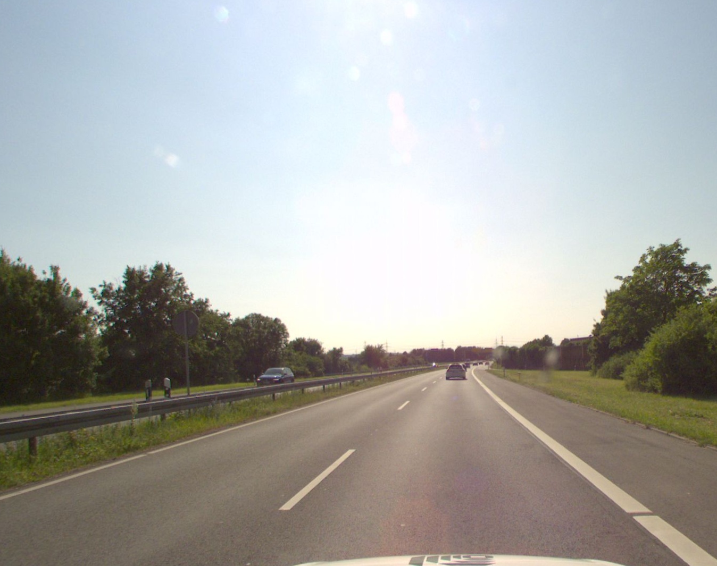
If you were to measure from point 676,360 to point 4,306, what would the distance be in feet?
135

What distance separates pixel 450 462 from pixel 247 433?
20.7ft

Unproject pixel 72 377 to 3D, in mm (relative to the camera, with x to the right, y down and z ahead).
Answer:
(-19496, 6774, 39198)

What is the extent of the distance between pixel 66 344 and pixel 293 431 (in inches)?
1281

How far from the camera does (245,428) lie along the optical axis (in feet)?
44.2

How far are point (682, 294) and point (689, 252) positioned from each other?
3283 millimetres

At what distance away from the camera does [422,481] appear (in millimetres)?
6438

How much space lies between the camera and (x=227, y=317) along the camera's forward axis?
2688 inches

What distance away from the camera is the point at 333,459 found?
27.5 feet

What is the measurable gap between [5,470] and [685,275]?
34715mm

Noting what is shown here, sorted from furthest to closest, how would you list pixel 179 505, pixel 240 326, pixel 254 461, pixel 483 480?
pixel 240 326
pixel 254 461
pixel 483 480
pixel 179 505

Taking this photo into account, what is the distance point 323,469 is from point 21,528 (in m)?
3.54

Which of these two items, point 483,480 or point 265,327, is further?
point 265,327

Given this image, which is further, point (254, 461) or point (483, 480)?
point (254, 461)

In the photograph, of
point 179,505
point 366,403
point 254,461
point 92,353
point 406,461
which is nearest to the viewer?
point 179,505

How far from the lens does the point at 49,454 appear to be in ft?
32.9

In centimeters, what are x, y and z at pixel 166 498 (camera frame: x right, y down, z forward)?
(-224, 255, 628)

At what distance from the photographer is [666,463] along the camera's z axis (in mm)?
6784

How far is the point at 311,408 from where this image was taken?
62.3ft

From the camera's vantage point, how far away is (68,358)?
4064 cm

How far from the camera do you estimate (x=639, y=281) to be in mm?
29804

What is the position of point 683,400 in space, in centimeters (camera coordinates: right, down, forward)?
(1272, 442, 1799)
